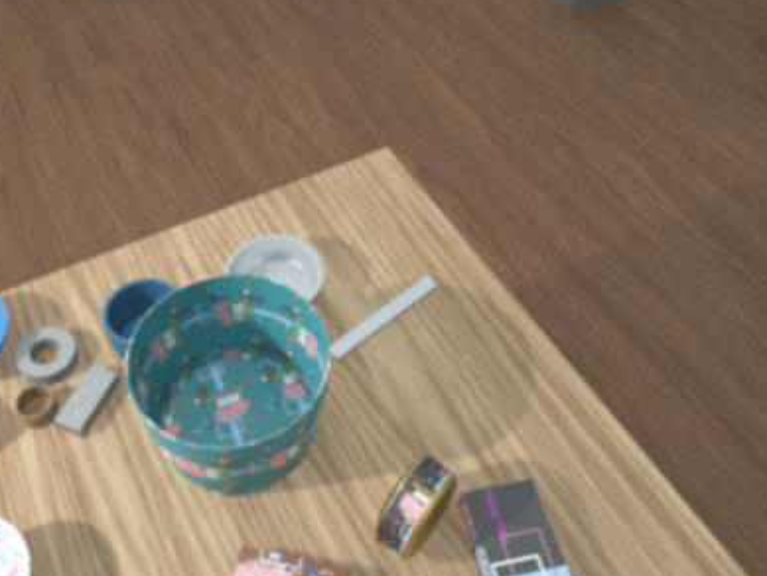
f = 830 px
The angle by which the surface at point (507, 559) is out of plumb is 90°.
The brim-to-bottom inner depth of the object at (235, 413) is 4.9in.
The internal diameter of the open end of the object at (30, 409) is 1.3in.
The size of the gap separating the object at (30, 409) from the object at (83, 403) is 0.3in.
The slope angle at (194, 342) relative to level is 82°.
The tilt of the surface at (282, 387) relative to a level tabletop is 1°.
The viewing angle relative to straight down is 37°.
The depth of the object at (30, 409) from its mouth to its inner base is 0.8in.
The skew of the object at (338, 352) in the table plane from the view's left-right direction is 43°.
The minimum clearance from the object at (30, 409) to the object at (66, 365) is 0.4in.
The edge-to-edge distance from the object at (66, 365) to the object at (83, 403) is 0.9in.
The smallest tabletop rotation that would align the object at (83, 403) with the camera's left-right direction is 70°.
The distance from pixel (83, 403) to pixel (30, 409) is 2.3in.
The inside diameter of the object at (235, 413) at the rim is 6.9in.
